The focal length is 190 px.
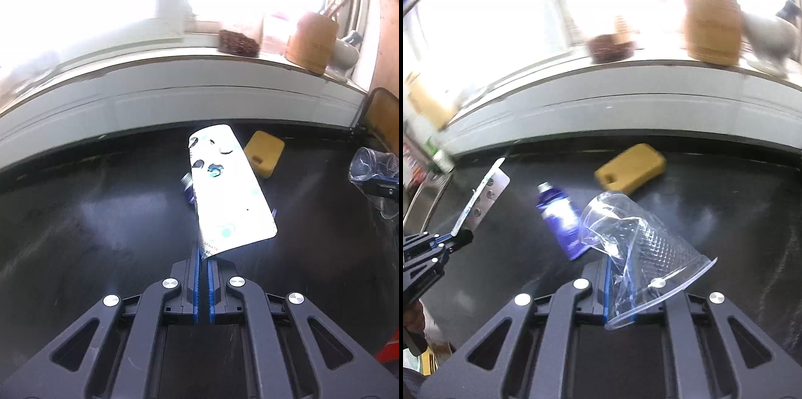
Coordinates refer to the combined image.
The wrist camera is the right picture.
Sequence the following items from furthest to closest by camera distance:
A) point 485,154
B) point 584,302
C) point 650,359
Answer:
1. point 485,154
2. point 650,359
3. point 584,302

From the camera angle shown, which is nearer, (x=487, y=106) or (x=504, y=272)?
(x=504, y=272)

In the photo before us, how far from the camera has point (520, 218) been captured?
1.121 feet

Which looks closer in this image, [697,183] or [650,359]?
[650,359]

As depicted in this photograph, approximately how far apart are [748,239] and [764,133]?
0.647ft

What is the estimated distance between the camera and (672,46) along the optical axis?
22.7cm

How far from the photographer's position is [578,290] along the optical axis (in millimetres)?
77

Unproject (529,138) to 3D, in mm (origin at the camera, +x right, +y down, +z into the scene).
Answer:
(-180, -147, 422)

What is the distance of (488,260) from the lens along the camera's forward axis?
30.8cm

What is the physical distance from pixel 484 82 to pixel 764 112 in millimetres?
654

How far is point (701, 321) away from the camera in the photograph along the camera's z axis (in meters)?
0.060

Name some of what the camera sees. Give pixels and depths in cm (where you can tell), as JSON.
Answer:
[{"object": "purple tube", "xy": [560, 218], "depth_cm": 30.4}, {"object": "crumpled cup", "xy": [643, 242]}, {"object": "dark counter", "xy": [725, 221], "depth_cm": 23.4}, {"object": "sponge", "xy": [631, 172], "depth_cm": 29.3}]

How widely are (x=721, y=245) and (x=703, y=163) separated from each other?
0.154 meters

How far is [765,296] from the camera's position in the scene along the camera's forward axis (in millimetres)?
156

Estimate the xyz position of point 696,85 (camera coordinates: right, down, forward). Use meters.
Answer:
(0.138, -0.175, 0.221)

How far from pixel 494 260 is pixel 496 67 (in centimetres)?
45.7

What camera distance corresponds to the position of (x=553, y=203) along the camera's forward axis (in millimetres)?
322

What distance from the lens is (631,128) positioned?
0.332 meters
